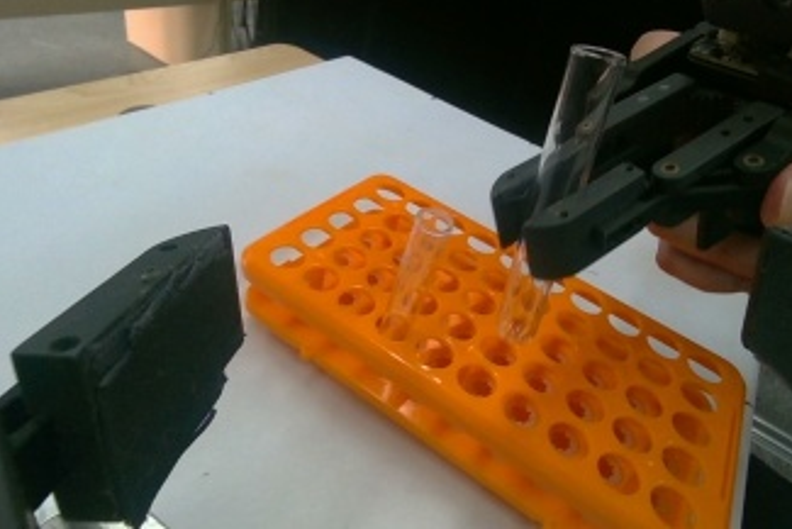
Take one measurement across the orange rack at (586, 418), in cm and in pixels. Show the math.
True span ≈ 24.3 cm
Edge pixels: (264, 237), (733, 497)
Span in the image = √((733 - 264)² + (497 - 237)²) = 536 px
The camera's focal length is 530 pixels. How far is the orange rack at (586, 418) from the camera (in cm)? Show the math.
Depth = focal length · true span / span in the image = 530 · 24.3 / 536 = 24.0 cm
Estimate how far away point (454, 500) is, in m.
0.237
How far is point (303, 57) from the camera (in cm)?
64.5
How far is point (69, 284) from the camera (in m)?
0.284
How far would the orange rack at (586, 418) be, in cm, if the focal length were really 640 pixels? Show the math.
Depth = focal length · true span / span in the image = 640 · 24.3 / 536 = 29.0 cm
